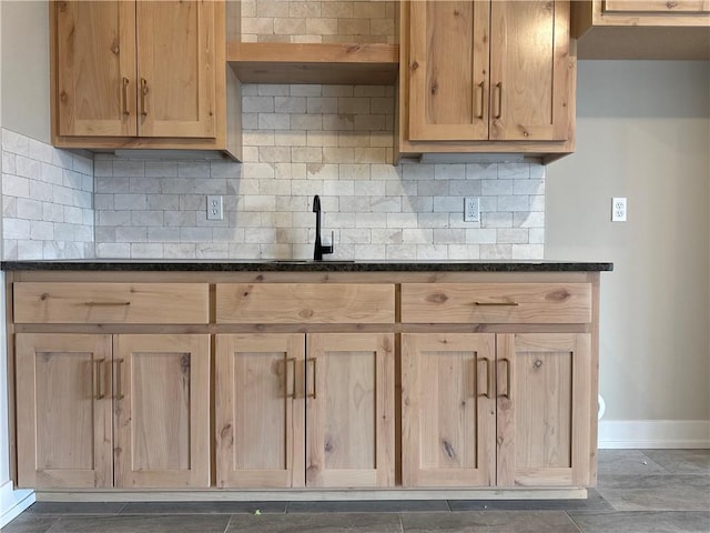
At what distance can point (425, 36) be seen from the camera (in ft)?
6.57

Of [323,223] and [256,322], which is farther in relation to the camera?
[323,223]

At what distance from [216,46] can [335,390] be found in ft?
4.63

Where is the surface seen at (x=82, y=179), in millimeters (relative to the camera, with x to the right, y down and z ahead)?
(-1235, -395, 2314)

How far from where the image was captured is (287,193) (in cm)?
241

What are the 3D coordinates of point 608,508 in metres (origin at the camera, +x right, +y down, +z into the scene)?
(0.94, 0.89, 1.88)

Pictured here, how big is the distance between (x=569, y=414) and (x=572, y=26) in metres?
1.51

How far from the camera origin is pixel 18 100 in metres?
1.86

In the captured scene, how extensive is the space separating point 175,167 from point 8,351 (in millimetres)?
1042

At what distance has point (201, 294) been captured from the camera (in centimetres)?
179

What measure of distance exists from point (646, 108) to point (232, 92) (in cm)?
193

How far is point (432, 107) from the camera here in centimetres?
202

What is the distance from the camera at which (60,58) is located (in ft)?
6.63

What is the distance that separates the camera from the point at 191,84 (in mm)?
2025

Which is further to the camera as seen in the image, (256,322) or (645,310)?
(645,310)

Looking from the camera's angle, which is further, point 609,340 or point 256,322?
point 609,340

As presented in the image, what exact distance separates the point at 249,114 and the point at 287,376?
4.19ft

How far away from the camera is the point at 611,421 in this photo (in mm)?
2488

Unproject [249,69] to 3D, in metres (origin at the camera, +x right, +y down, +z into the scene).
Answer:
(-0.45, -0.84, 2.17)

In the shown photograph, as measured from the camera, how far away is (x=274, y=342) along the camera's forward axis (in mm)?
1793

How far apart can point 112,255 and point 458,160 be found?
1.68 meters
